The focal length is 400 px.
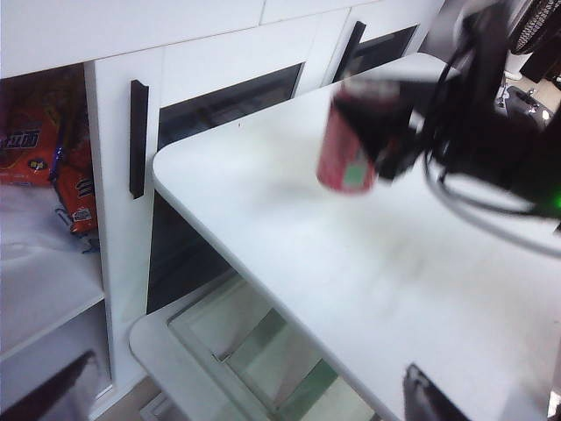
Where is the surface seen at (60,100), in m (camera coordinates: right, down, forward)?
(-0.384, -0.187, 0.674)

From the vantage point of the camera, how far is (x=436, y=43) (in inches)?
34.71

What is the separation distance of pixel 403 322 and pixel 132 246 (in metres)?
0.376

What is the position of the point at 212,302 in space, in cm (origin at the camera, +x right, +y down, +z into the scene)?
(-14.6, 17.6, 77.2)

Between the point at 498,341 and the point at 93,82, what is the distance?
445 mm

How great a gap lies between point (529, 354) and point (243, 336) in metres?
0.484

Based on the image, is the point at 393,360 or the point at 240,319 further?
the point at 240,319

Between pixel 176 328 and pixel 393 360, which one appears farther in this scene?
pixel 176 328

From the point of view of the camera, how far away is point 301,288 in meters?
0.372

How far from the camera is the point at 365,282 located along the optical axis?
0.397 m

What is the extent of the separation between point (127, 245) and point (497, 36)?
482 millimetres

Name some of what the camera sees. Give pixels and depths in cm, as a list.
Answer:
- white table [368,273]: 40.6 cm

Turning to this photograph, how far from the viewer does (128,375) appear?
35.50 inches

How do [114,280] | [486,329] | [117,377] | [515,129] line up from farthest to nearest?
1. [117,377]
2. [114,280]
3. [486,329]
4. [515,129]

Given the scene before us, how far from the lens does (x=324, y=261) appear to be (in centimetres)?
40.0

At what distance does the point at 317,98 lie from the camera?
61.2 centimetres

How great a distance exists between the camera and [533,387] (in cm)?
36.7

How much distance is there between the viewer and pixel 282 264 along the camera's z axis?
0.385 metres
